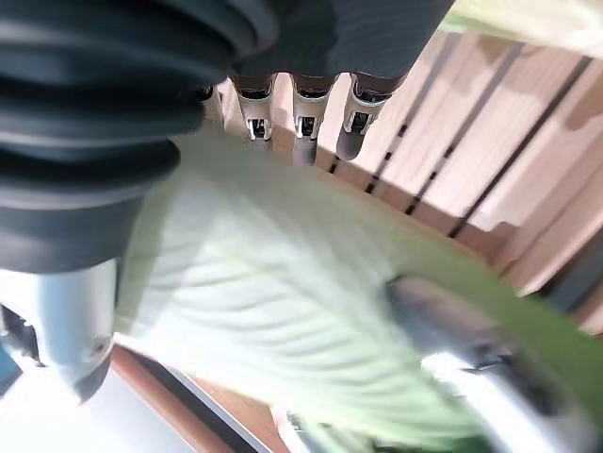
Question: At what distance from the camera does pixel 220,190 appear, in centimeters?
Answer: 10

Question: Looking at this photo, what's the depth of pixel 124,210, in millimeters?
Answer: 63

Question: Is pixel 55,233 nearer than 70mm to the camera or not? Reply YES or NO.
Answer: YES.

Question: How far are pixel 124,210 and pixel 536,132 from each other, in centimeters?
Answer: 54

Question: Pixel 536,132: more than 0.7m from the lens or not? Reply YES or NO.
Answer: NO.

